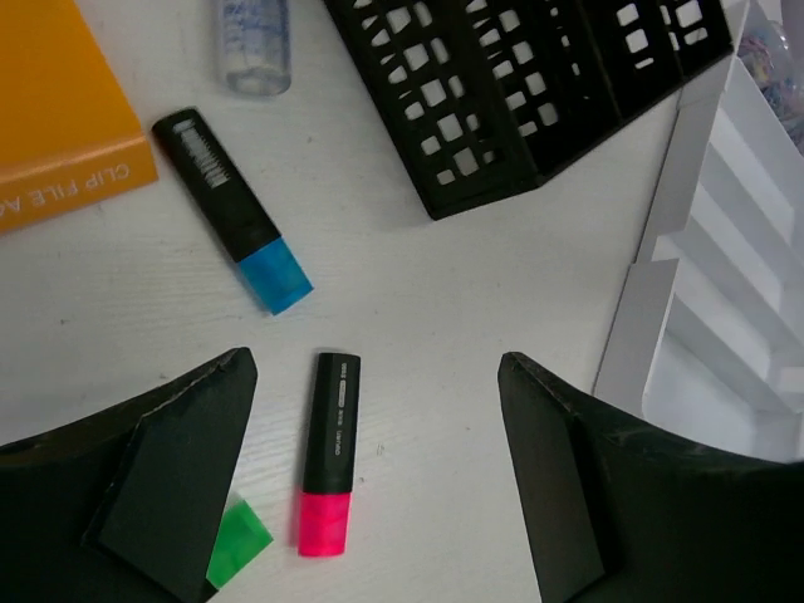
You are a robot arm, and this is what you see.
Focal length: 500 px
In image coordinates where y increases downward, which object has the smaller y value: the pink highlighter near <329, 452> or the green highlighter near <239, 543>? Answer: The pink highlighter
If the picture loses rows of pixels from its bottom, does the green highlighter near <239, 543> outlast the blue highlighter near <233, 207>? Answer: No
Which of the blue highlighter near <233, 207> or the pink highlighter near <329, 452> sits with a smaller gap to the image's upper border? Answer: The blue highlighter
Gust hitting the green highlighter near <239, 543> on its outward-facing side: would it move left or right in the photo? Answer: Right
